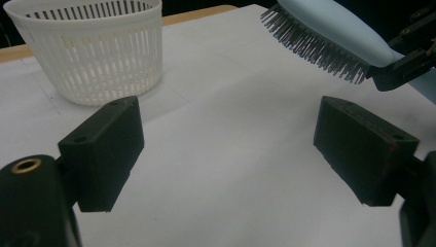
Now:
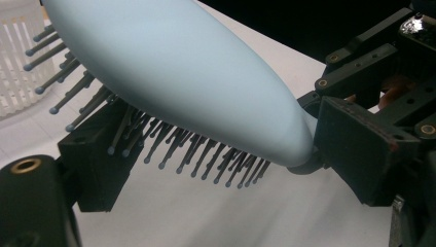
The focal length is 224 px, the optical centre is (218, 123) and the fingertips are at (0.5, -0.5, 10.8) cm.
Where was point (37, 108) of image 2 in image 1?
[153, 91]
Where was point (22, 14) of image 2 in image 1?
[146, 24]
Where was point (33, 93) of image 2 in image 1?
[149, 81]
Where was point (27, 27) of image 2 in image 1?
[148, 34]
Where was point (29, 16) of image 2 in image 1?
[151, 26]
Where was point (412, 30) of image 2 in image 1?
out of view
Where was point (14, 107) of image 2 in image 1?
[138, 91]
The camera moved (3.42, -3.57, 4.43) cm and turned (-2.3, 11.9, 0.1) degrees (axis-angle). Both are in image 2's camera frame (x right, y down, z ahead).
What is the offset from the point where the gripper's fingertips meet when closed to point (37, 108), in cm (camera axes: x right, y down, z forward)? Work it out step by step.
Match in image 1: (153, 91)
Lens distortion: small
Corrected for the turn = (153, 91) rotated by (2.3, -11.9, -0.1) degrees = (98, 79)
Shift in x = 98 − 37 = 61 px
Pixels from centre = 98 − 218 = -120 px
Depth = (focal length × move right − pixels from centre × move ahead) / shift = (224 × 3.42 − (-120) × 4.43) / 61 = (766.08 − (-531.6)) / 61 = 1297.68 / 61 = 21.3 cm
Right of the camera ≈ -17.4 cm
Down from the camera ≈ -1.5 cm
From the fingertips = (right, down, depth) − fingertips = (-17.4, -1.5, 21.3) − (0.5, -0.5, 10.8) = (-17.9, -1.0, 10.5) cm
Between the fingers? no
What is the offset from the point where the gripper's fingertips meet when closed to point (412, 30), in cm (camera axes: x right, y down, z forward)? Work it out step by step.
Match in image 1: out of view, so can't triangulate
Estimated depth ≈ 12.6 cm
Right of the camera = (x − centre x) × depth / focal length = (412 − 218) × 12.6 / 224 = 10.9 cm
Down from the camera = (y − centre y) × depth / focal length = (30 − 123) × 12.6 / 224 = -5.2 cm
From the fingertips = (right, down, depth) − fingertips = (10.9, -5.2, 12.6) − (0.5, -0.5, 10.8) = (10.4, -4.7, 1.8) cm
Between the fingers? no
